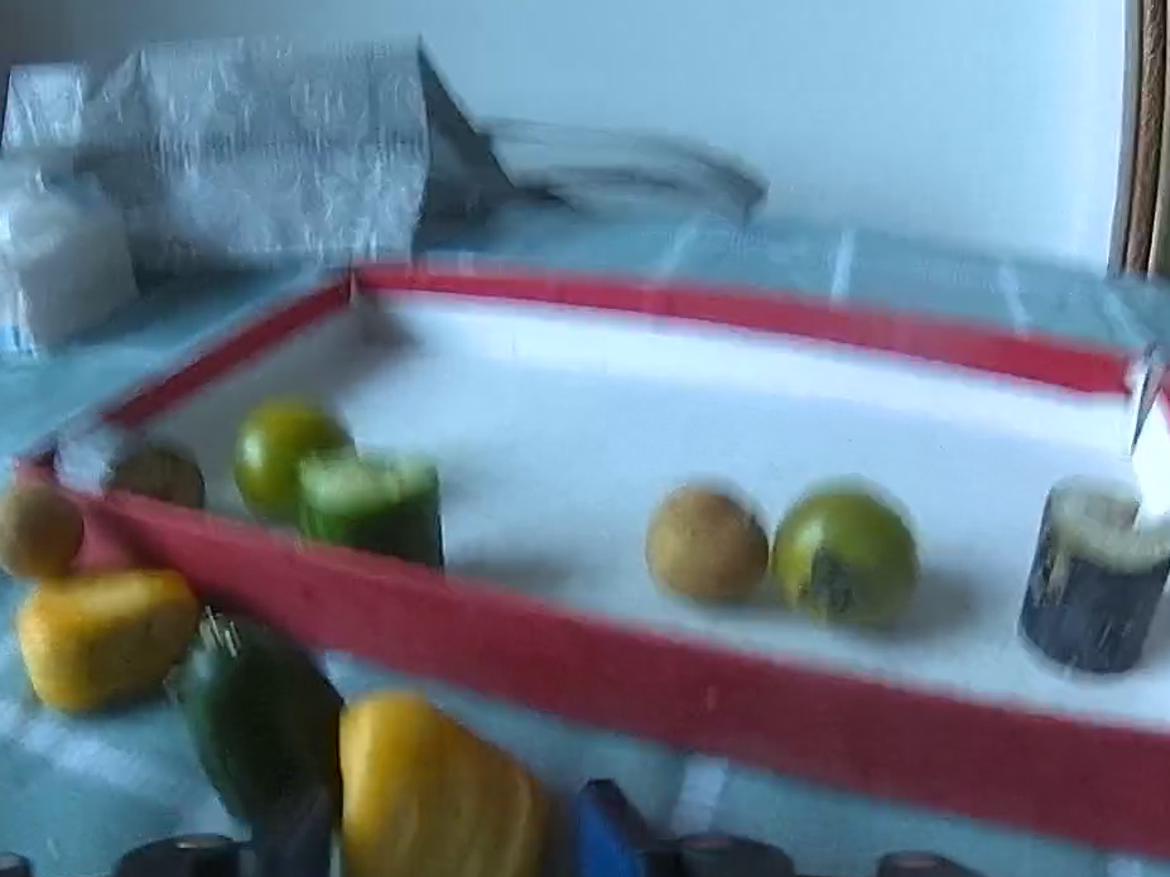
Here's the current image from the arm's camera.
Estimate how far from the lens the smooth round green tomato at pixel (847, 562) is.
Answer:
19.0 cm
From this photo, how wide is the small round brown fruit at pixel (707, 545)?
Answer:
2.9 cm
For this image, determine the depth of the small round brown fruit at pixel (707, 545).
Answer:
20.6 cm
